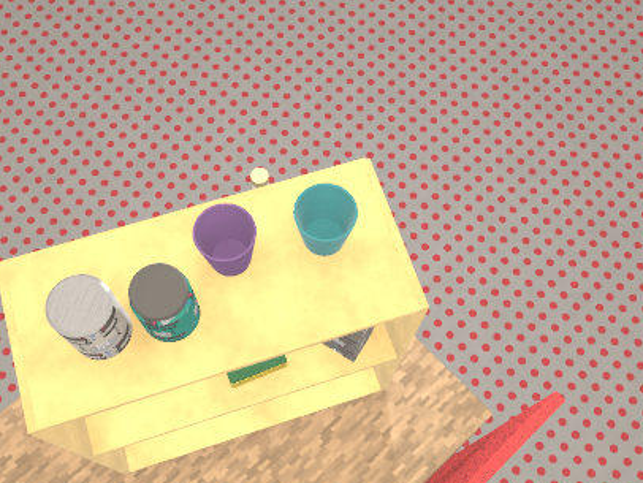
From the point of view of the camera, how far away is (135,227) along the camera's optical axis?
37.92 inches

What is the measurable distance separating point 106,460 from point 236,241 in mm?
473

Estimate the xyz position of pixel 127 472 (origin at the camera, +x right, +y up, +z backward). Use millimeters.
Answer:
(-353, -421, -1307)

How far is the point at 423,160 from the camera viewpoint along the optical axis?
8.008 ft

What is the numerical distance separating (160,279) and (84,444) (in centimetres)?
37.5

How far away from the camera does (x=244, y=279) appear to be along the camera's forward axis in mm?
938

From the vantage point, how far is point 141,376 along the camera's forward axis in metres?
0.89

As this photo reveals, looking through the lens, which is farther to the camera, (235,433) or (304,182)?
(235,433)

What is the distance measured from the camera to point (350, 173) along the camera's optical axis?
3.289 feet

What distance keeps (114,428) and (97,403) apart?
0.828 ft

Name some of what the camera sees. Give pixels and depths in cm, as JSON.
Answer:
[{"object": "cup", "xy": [225, 238], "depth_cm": 95.2}, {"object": "jar", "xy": [163, 303], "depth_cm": 82.1}, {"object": "can", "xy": [89, 317], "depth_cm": 79.9}]

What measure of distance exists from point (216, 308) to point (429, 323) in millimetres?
1387

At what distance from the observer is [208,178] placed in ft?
7.86

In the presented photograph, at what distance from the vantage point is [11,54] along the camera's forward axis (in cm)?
256.7

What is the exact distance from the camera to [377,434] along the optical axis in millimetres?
1362

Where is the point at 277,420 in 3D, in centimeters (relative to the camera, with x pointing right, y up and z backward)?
(-8.2, -33.6, -135.7)

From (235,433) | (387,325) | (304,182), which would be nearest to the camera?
(304,182)
